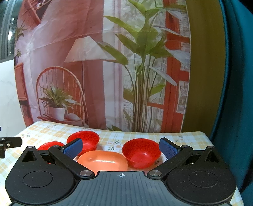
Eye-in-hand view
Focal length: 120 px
Taking depth into account, what's the distance between the bowl at column 141, row 153 and the plate at column 103, row 161 in cm?
Approximately 15.3 centimeters.
Pick the nearer of the plate at column 103, row 161 and the spot at pixel column 37, row 156.
The spot at pixel column 37, row 156.
Give an estimate of the distance between the spot at pixel column 37, row 156 and the spot at pixel column 152, row 18. Give it in cm.
Approximately 66.4 centimeters.
what depth is the bowl at column 141, row 153 at
Give it in cm.
Approximately 44.0 centimeters.
Is the spot at pixel column 151, row 47 or is the spot at pixel column 74, row 154 the farther one from the camera?
The spot at pixel column 151, row 47.
